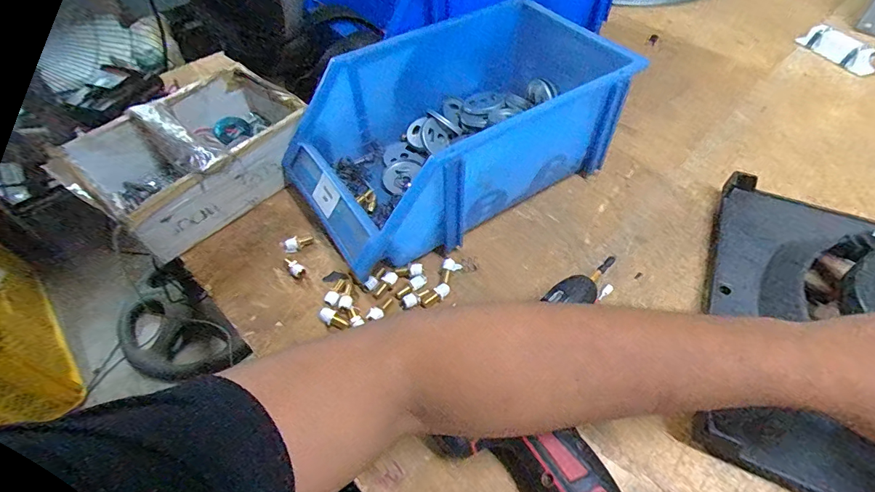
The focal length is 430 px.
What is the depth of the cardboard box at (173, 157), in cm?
47.8
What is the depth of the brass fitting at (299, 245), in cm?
43.8
